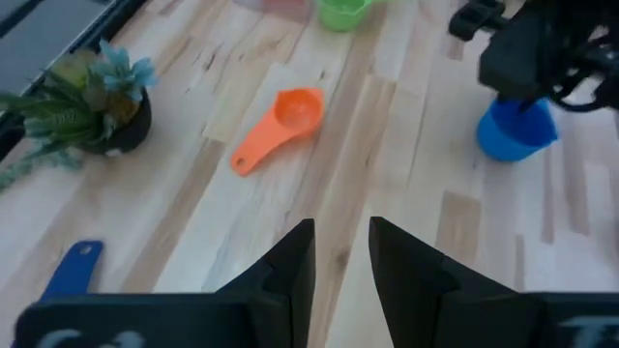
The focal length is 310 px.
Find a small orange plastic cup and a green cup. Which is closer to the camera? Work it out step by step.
Small orange plastic cup: pixel (291, 121), depth: about 39.6 cm
Green cup: pixel (346, 14), depth: about 45.4 cm
Depths: 39.6 < 45.4
Answer: small orange plastic cup
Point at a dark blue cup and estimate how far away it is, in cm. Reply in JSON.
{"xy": [527, 139], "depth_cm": 39.2}
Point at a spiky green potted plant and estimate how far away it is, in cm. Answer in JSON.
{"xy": [84, 110], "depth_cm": 28.1}
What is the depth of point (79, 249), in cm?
31.1
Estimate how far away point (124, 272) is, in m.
0.311
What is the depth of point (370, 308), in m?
0.314
